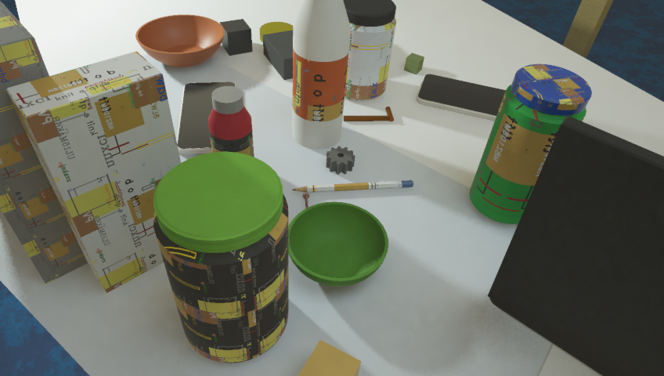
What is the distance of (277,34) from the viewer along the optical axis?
0.704 meters

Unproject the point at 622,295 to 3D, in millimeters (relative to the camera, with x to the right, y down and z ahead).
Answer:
(185, 68, 302)

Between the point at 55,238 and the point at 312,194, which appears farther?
the point at 312,194

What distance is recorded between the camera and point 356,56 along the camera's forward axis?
0.597m

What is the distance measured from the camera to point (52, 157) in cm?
30.6

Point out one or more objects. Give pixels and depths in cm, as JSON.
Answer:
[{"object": "hex key", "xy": [371, 117], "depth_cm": 61.1}, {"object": "phone", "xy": [460, 96], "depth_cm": 65.6}, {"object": "block", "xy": [413, 63], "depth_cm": 70.0}, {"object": "jar", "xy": [225, 253], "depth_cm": 28.0}]

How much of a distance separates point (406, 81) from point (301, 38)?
10.11 inches

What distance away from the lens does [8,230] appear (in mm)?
450

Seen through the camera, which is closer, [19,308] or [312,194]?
[312,194]

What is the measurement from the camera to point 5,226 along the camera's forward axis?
453 mm

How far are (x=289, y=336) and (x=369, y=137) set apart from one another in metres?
0.284

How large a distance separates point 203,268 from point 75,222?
0.130 meters

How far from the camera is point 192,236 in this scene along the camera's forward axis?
0.885ft

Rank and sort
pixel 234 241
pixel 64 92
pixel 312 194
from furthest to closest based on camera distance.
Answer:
pixel 312 194 > pixel 64 92 > pixel 234 241

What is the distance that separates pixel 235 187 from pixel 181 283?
0.070 metres

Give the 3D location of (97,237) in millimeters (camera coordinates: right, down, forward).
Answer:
(-181, 38, 367)

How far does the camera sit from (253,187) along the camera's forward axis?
11.81 inches

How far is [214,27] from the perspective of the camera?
71.1 centimetres
